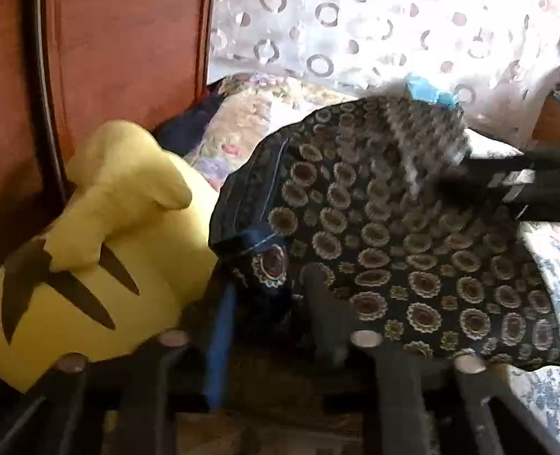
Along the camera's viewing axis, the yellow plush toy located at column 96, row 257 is 0.270 m out.
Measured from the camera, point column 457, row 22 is 1.473 m away.
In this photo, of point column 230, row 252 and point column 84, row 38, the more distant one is point column 84, row 38.
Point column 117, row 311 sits 0.268 m from the camera.
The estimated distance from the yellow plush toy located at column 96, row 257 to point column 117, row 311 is 0.051 m.
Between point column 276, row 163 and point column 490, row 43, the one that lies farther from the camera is point column 490, row 43.
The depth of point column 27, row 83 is 0.331 m.
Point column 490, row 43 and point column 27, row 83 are 2.123 m apart.
